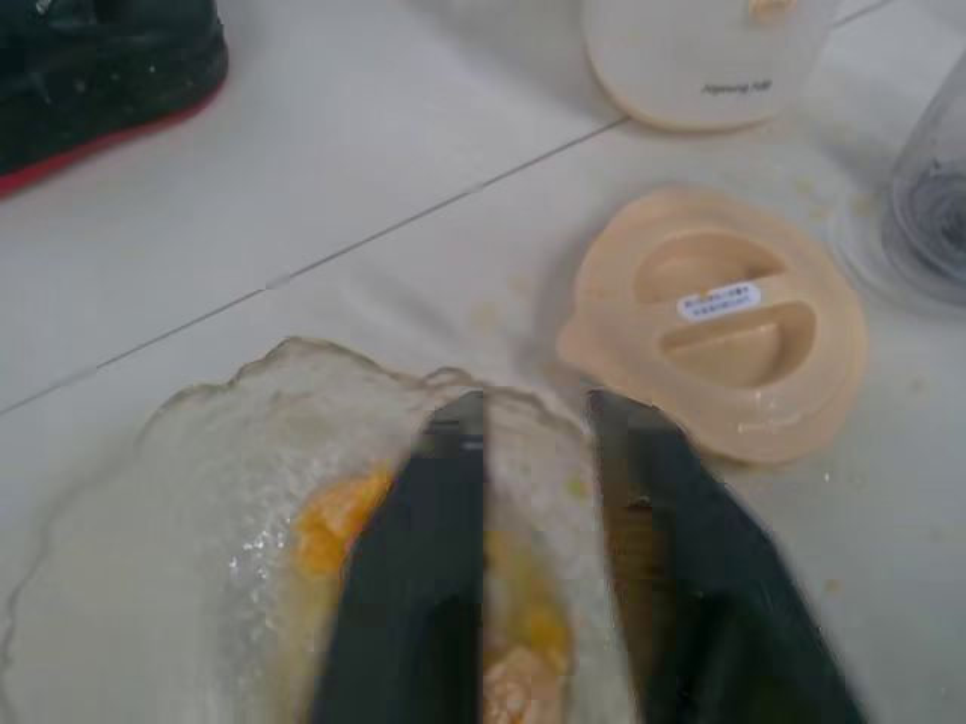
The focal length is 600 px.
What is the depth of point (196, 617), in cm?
22.1
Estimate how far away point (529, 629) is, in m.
0.21
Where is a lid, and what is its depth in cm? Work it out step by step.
Position in the image: (716, 315)
Opposite edges: (597, 241), (852, 402)
Span in the image = √((852 − 597)² + (402 − 241)²) = 302 px
Real span ≈ 13.5 cm
Depth = focal length × real span ÷ span in the image = 600 × 13.5 ÷ 302 = 26.8 cm
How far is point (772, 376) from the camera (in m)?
0.27
